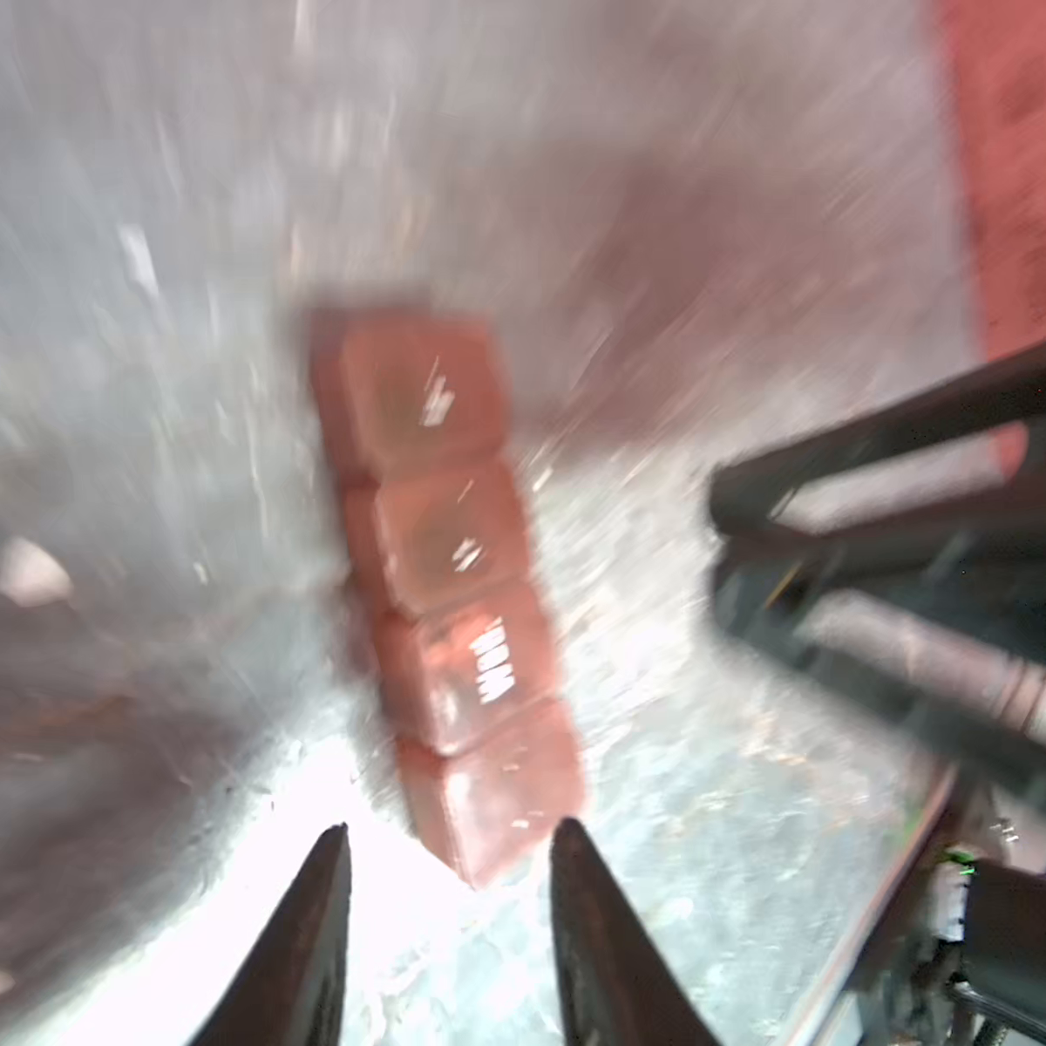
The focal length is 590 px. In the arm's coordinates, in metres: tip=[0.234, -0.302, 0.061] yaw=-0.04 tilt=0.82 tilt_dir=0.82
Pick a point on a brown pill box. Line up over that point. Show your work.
Brown pill box: at (466, 662)
Going straight down, the gripper lands at: (324, 785)
Gap right in the picture ≈ 0.021 m
Gap up in the picture ≈ 0.026 m
Picture right, in the arm's axes = (cos(yaw), sin(yaw)) = (cos(-0.04), sin(-0.04)) = (0.999, -0.040)
Picture up, in the arm's axes = (-sin(yaw), cos(yaw)) = (0.040, 0.999)
Move = gap right × picture right + gap up × picture up = 0.021 × (0.999, -0.040) + 0.026 × (0.040, 0.999) = (0.022, 0.025) m
Goal = tip + move = (0.234, -0.302) + (0.022, 0.025) = (0.256, -0.277) m
Length of the move = √(0.022² + 0.025²) = 0.033 m
Lined up before moving (within 0.02 m)? 0.033 ≥ 0.02, so no
